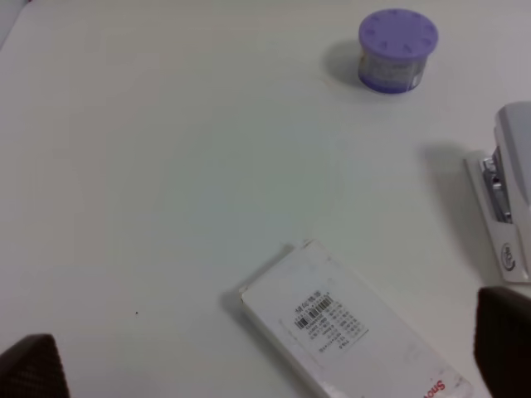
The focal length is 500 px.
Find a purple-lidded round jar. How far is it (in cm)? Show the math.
Location: (398, 49)
Edges: (362, 50), (433, 51)
Size in pixels = sqrt((433 - 362)^2 + (51 - 50)^2) = 71 px
True size: about 6.4 cm
Distance = focal length * true size / size in pixels = 500 * 6.4 / 71 = 45.1 cm
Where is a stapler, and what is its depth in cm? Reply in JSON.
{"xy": [513, 191], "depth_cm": 35.3}
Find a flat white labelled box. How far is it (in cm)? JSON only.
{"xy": [340, 324], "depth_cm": 32.8}
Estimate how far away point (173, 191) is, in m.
0.436
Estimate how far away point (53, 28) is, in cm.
60.6
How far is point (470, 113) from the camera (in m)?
0.499
